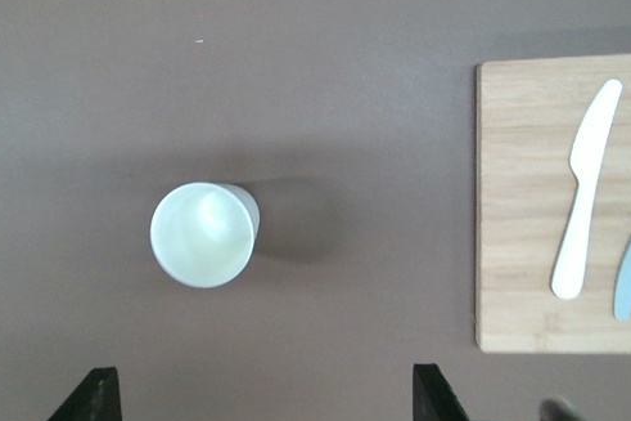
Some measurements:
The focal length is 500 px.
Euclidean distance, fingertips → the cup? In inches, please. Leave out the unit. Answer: 10.9
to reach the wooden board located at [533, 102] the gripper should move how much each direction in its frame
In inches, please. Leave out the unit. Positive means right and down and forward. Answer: [7.7, -4.0, 9.1]
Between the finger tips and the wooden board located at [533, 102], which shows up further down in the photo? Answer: the finger tips
